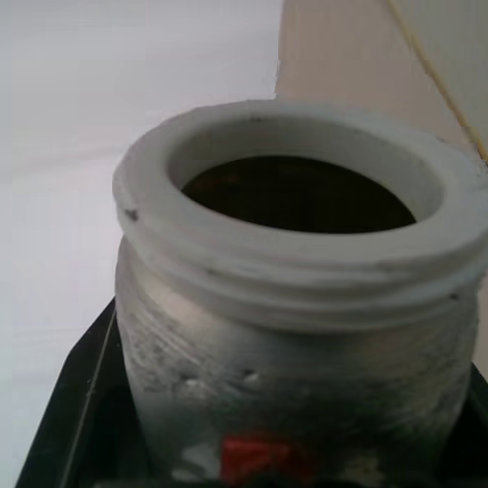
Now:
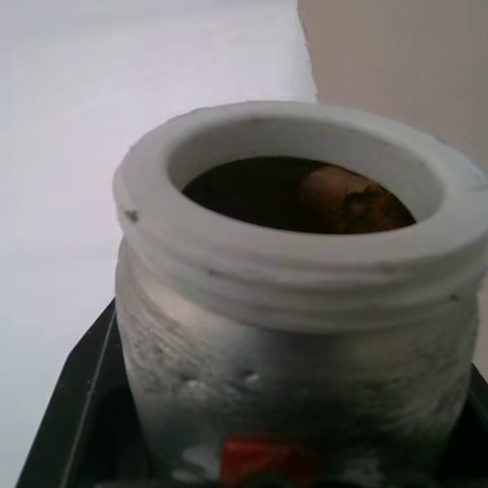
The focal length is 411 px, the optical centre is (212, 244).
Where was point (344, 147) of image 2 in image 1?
moved
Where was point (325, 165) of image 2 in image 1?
on the gripper
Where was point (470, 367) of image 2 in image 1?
on the gripper
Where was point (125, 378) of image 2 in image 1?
on the gripper
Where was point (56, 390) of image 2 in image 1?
on the gripper
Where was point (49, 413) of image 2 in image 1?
on the gripper
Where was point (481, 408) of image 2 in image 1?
on the gripper
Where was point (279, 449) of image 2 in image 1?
on the gripper
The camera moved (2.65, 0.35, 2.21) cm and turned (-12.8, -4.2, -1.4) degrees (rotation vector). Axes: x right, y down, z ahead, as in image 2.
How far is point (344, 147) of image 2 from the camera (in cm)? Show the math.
Match in image 1: it moved, so can't triangulate
Depth: about 6.3 cm
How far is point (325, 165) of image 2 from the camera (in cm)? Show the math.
Match in image 1: it moves with the camera, so can't triangulate
Depth: about 6.5 cm
